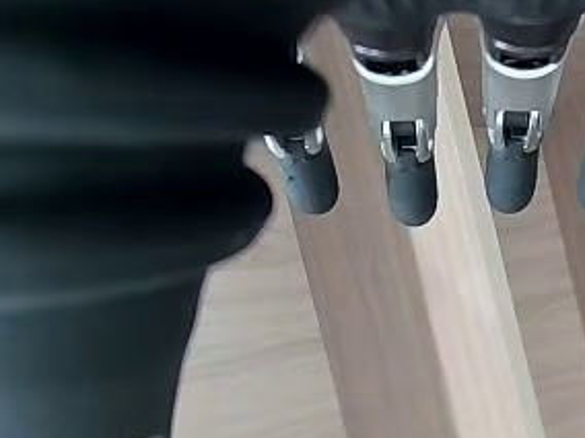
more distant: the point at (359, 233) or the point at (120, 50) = The point at (359, 233).
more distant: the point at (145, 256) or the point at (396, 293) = The point at (396, 293).
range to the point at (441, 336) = 500 mm.
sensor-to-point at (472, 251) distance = 461 mm.
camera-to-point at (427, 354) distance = 522 mm.
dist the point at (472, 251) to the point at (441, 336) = 81 mm.
